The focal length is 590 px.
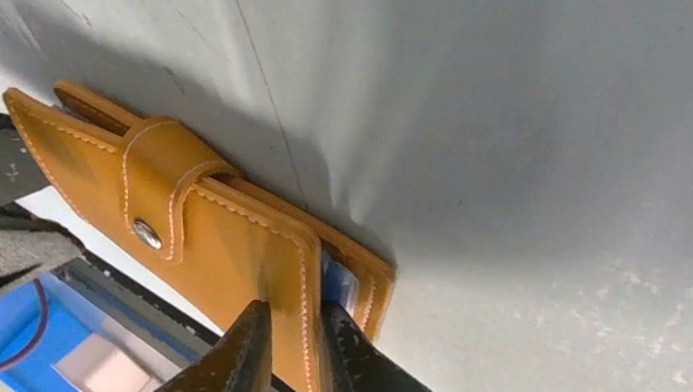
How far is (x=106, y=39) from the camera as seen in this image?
136mm

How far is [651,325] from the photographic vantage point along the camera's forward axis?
0.10 m

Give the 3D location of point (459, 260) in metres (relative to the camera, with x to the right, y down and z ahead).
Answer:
(0.021, 0.013, 0.115)

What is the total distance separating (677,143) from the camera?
7.1 cm

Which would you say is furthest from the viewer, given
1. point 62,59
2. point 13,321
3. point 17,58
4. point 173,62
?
point 13,321

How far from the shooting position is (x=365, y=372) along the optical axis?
0.305 ft

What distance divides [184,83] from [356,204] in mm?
46

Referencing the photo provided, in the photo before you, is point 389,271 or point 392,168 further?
point 389,271

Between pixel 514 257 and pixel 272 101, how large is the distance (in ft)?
0.17

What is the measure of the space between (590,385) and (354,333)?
4.8 centimetres

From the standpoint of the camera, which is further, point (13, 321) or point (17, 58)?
point (13, 321)

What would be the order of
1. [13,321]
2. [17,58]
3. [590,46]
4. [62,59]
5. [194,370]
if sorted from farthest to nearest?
[13,321] → [17,58] → [62,59] → [194,370] → [590,46]

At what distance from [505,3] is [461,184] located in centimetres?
3.4

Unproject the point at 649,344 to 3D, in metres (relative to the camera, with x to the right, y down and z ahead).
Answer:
(0.049, 0.024, 0.099)

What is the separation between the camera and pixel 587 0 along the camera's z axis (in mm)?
65

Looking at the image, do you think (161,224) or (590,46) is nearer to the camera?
(590,46)

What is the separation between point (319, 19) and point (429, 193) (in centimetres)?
3.5

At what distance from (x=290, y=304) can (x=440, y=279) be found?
0.03m

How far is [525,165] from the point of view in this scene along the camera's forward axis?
0.09 meters

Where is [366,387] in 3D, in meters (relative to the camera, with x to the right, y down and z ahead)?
(0.003, 0.028, 0.087)

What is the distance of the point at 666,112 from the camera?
0.226ft

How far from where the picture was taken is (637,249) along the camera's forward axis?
86 mm

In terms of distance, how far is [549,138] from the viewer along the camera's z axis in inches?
3.19
